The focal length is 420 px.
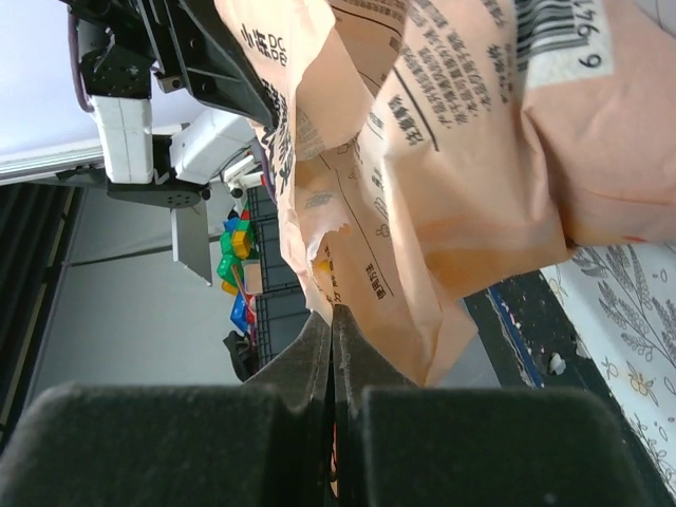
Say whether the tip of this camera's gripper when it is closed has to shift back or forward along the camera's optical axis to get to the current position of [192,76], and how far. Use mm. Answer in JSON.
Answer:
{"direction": "forward", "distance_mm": 137}

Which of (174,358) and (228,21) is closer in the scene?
(228,21)

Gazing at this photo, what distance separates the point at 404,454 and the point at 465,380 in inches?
16.24

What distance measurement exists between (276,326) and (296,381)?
2551 millimetres

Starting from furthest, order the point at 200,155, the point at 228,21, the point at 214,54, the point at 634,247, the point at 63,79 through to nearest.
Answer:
the point at 63,79
the point at 200,155
the point at 214,54
the point at 228,21
the point at 634,247

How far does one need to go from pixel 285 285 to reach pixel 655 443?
2.604m

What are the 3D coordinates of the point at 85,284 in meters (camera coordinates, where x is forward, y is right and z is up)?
(3.104, -1.912, -0.200)

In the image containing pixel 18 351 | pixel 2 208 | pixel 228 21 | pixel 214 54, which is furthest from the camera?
pixel 2 208

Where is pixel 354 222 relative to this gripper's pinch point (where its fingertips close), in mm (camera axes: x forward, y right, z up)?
(0, 7, 32)

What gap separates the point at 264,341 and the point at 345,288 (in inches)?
97.51

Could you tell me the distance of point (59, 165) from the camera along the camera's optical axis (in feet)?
2.621

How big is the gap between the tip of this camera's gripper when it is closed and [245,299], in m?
2.719

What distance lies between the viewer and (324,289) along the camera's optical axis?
0.444ft

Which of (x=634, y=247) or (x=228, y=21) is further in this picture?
(x=228, y=21)

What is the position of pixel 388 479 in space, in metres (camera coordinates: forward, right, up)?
(0.031, 0.004, -0.016)

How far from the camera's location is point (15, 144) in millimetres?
784

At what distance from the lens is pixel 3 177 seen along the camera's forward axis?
0.786 metres

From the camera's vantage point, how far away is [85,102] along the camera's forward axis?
0.413m

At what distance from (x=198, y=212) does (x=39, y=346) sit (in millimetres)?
2545

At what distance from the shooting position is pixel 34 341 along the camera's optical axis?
9.262 ft

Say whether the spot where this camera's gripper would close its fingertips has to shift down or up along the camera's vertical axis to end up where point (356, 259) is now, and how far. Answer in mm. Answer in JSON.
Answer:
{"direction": "up", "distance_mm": 19}

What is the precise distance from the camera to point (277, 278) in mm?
2765

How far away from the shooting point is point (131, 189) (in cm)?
55.5

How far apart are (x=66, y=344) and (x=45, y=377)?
235 mm

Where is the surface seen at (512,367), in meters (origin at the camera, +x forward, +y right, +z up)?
(0.298, 0.126, -0.079)

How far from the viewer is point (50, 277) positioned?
122.05 inches

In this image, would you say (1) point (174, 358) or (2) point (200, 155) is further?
(1) point (174, 358)
